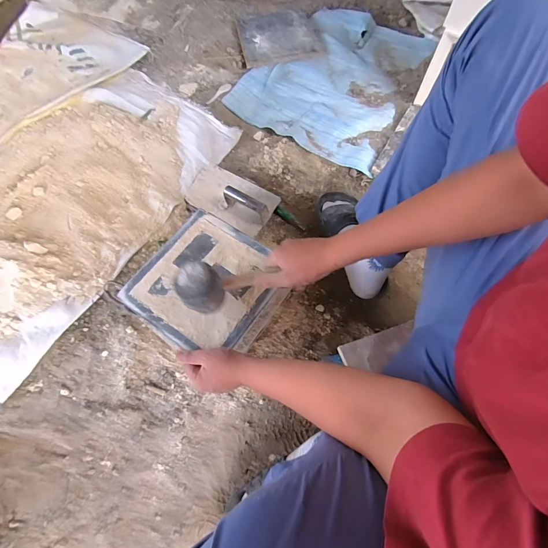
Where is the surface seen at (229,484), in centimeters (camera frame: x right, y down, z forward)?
(-8.2, 39.1, 62.0)

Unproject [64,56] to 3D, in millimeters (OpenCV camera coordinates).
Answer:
(-642, -665, 1024)

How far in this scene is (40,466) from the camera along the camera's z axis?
62.0 cm

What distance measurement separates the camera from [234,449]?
63.9 centimetres

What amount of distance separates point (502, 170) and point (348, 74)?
84.4cm

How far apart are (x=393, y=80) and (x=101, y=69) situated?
89.5 cm

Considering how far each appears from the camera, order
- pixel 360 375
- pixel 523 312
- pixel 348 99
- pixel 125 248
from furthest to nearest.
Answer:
1. pixel 348 99
2. pixel 125 248
3. pixel 360 375
4. pixel 523 312

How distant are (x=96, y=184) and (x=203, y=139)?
0.990 feet

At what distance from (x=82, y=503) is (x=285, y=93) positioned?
3.561 feet

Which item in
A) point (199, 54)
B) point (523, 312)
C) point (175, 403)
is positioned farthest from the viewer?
point (199, 54)

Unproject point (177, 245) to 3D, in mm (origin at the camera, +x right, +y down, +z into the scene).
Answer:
(-193, -56, 664)

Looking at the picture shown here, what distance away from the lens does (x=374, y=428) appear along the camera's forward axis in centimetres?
30.7

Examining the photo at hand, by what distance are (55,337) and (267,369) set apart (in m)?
0.49

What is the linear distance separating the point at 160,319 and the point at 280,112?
2.295 ft

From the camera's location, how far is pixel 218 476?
625 millimetres

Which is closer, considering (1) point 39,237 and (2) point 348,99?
(1) point 39,237

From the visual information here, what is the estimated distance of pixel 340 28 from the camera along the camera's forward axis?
111.2 cm

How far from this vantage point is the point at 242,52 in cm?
106.0

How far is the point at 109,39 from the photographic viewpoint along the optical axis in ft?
3.54

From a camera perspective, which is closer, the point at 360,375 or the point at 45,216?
the point at 360,375

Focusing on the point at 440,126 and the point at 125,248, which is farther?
the point at 125,248

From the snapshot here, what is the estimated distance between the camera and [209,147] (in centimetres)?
91.0

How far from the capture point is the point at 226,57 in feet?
3.46
